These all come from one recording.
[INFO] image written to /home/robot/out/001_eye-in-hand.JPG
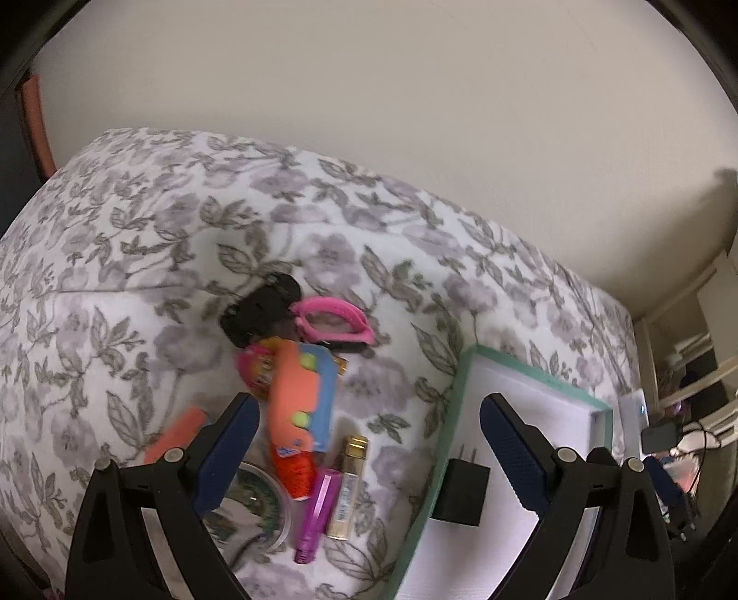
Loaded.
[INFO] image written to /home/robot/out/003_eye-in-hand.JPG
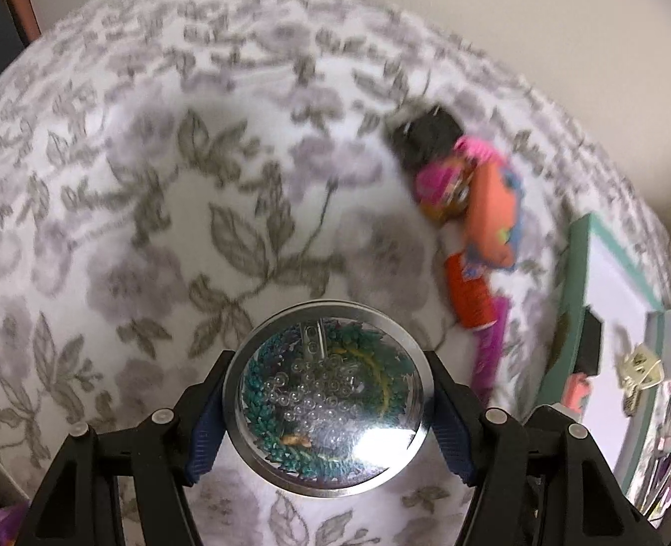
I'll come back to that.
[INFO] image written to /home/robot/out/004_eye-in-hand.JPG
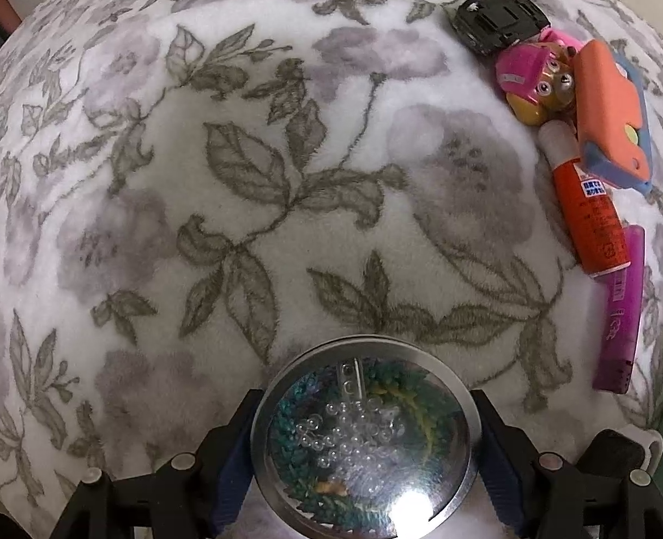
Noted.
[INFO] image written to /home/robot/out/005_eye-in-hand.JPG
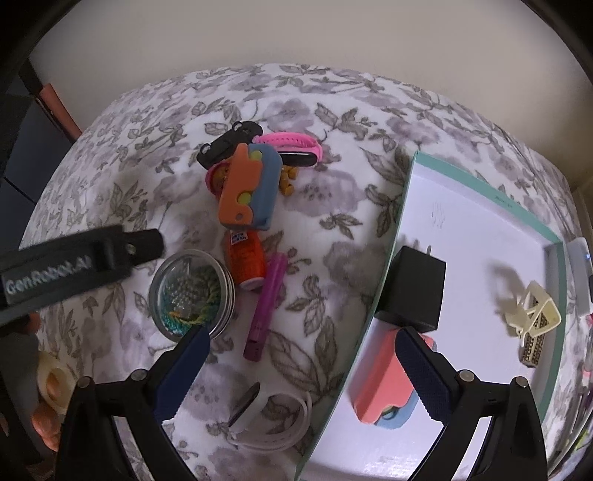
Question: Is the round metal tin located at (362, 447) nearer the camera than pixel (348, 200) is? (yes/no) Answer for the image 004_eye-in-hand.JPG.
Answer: yes

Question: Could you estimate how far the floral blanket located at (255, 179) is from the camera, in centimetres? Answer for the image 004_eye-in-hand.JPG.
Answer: 13.4 centimetres from the camera.

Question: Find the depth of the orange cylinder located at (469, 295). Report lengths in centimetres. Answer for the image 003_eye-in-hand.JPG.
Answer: It's 18.4 centimetres away.

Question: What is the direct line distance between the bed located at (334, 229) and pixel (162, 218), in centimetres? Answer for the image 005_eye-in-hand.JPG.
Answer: I'd say 17.4 centimetres.

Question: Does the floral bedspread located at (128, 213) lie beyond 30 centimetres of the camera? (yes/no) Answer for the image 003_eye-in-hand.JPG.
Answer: no

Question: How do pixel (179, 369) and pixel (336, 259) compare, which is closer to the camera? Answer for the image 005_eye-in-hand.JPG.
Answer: It looks like pixel (179, 369) is nearer.

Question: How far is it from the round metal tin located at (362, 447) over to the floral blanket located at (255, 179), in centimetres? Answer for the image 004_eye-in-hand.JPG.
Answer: About 10.8 centimetres apart.

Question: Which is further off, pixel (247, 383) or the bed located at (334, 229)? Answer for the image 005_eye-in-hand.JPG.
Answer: The bed located at (334, 229), it's more distant.

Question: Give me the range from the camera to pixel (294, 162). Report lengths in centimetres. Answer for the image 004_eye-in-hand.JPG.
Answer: It's about 13.5 centimetres away.

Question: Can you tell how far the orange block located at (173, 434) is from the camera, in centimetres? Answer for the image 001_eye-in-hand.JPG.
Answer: I'd estimate 15.6 centimetres.

